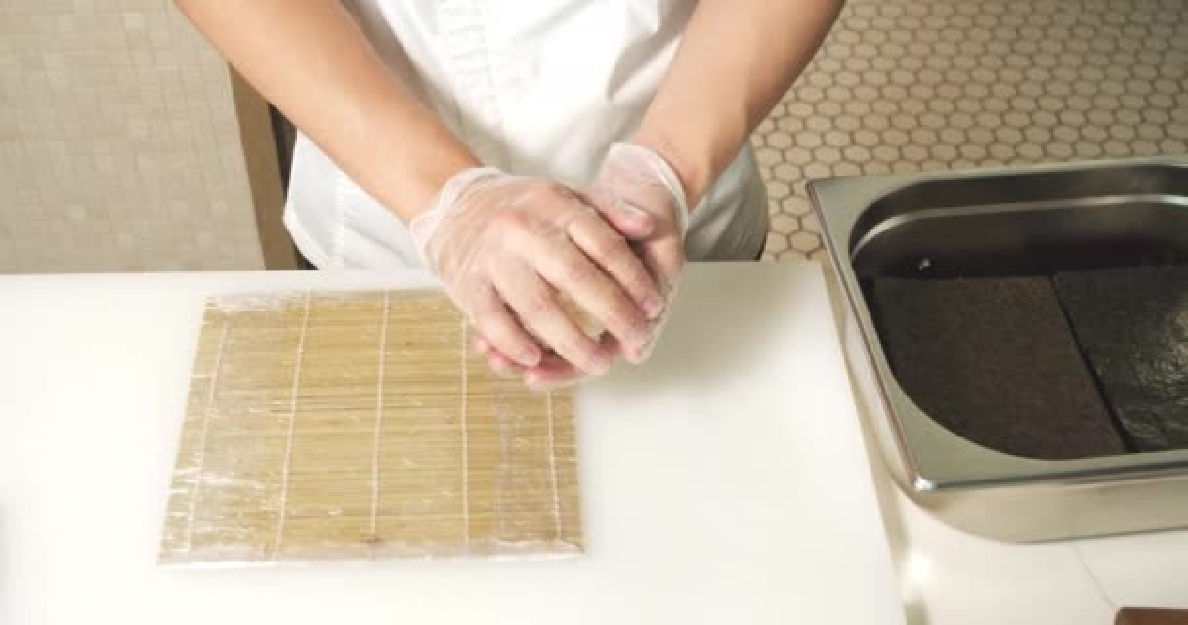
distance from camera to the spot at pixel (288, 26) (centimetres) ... 107.6
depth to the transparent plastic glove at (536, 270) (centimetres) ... 100.9
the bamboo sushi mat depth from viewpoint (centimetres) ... 103.4
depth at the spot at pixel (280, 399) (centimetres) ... 105.7
